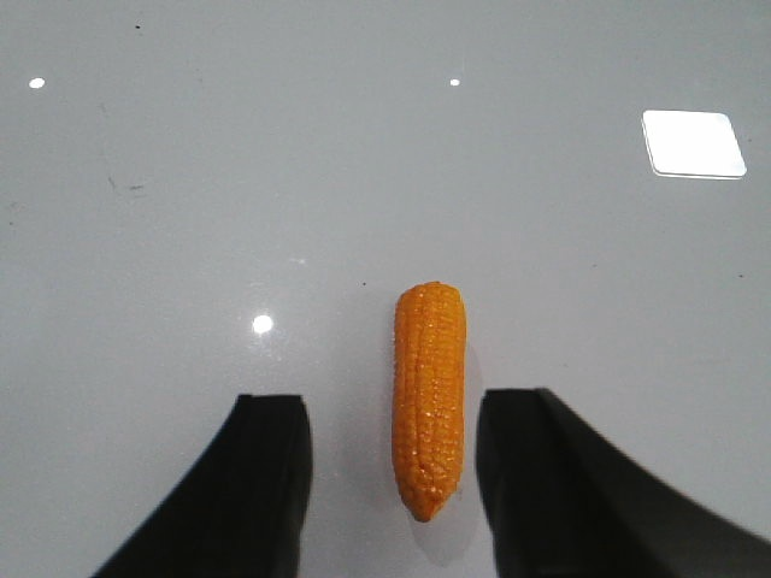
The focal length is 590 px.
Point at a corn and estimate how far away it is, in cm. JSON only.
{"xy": [427, 426], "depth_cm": 30.8}
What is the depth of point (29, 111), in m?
0.517
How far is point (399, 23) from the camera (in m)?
0.588
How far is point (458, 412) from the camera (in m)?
0.319
